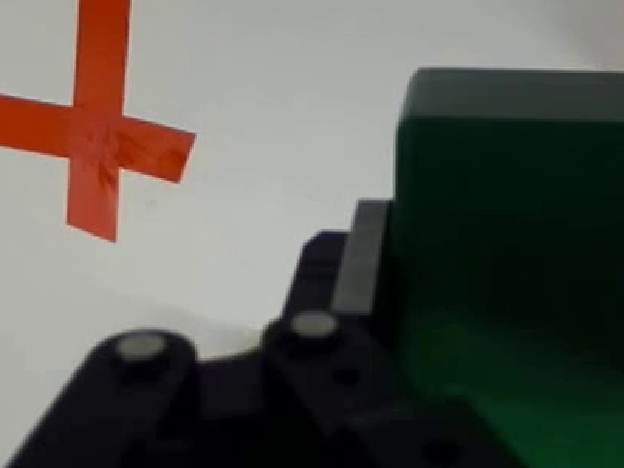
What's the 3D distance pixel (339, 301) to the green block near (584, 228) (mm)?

roughly 35 millimetres

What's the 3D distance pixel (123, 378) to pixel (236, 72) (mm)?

roughly 236 millimetres

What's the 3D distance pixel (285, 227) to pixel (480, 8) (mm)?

roughly 98 millimetres

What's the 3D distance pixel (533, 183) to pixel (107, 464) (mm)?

roughly 67 millimetres

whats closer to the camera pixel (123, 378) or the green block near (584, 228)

Pixel (123, 378) sits closer.

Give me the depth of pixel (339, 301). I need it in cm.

It's 13.3 centimetres away.

